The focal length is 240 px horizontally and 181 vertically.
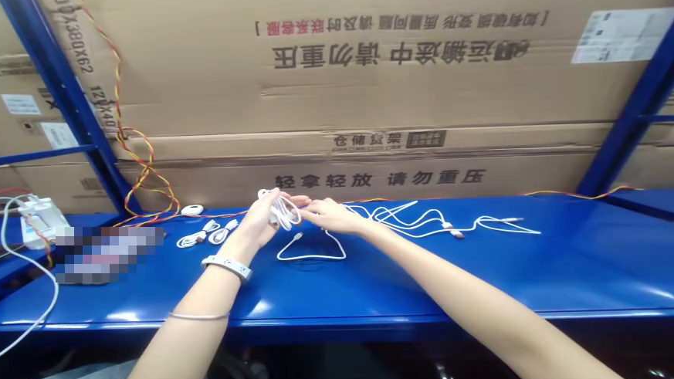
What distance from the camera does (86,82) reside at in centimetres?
42.6

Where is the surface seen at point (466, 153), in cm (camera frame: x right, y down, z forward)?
(28.1, -10.3, 60.1)

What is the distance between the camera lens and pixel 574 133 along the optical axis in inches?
24.26

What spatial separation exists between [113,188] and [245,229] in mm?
459

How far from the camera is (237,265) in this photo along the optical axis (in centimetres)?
28.5

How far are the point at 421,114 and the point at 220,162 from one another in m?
0.444

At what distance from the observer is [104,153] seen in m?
0.484

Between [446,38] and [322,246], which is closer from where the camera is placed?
[322,246]

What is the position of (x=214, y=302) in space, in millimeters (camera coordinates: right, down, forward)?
(-134, 166, 244)

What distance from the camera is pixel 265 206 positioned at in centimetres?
35.9

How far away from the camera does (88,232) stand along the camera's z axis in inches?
17.73

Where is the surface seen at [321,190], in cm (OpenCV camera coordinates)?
(-4.2, 0.3, 60.0)

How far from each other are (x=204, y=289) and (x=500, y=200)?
0.672 meters

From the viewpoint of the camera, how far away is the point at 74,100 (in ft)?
1.405

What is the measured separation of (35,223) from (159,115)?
1.365 ft

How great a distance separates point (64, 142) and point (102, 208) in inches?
9.09

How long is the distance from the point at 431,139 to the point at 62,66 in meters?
0.743

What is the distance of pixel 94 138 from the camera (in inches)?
18.50

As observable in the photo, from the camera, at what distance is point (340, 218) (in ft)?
1.189
